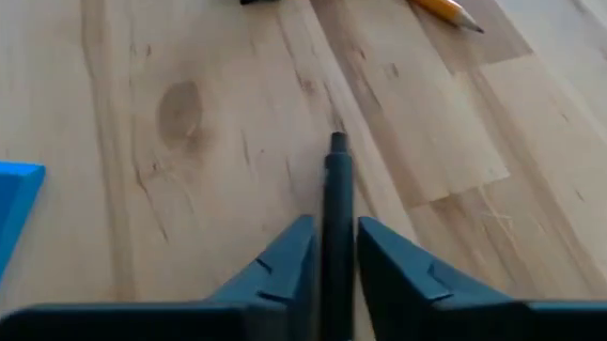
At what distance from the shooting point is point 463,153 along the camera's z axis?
0.122m

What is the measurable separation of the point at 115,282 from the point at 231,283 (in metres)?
0.055

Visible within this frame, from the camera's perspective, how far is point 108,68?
13.4 cm

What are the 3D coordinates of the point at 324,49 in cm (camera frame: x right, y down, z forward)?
(0.9, -5.0, 14.3)

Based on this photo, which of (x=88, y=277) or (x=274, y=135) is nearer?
(x=88, y=277)

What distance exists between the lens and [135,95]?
0.129 meters

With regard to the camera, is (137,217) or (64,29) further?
(64,29)

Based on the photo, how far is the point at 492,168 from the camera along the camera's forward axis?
12.0 cm

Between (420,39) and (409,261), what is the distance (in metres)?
0.109

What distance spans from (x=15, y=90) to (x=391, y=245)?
0.472ft

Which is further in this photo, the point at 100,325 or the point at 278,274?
the point at 278,274

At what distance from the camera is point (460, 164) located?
0.120 metres

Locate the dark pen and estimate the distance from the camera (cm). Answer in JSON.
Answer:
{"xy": [335, 206], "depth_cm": 10.5}

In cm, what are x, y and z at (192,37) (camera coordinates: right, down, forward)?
(-4.6, -5.5, 14.3)

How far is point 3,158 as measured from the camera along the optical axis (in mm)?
116

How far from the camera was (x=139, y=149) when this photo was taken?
4.68 inches

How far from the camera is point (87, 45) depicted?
0.139 metres

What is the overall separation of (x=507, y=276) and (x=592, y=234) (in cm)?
3.5
